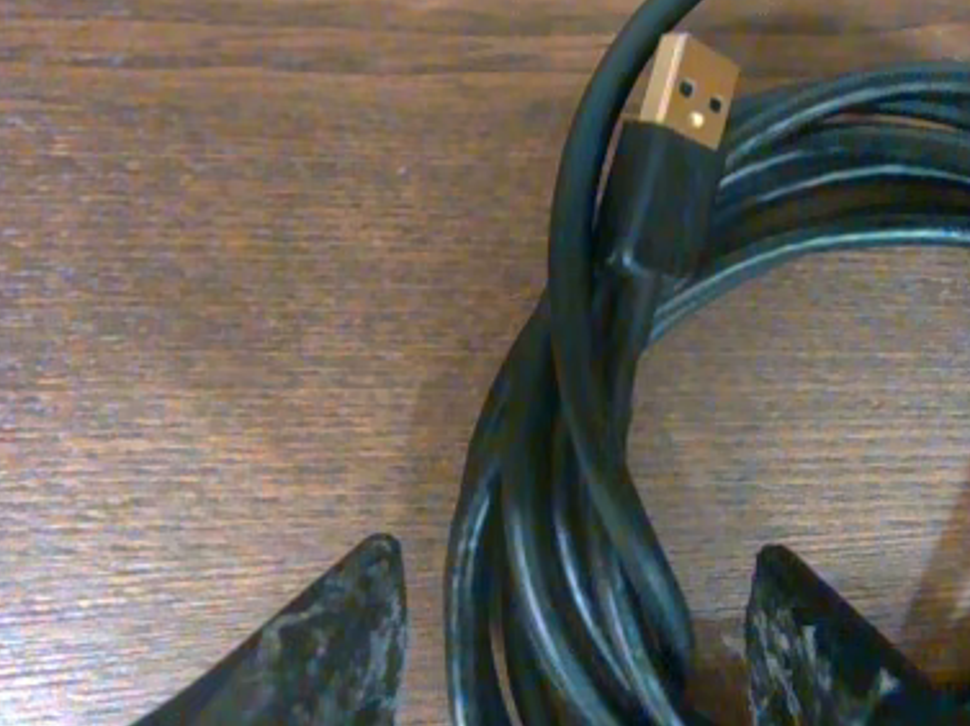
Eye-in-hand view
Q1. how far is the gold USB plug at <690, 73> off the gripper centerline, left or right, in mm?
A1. right 14 mm

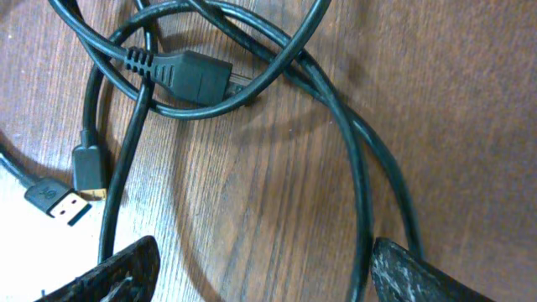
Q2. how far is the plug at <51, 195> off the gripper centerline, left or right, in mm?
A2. left 103 mm

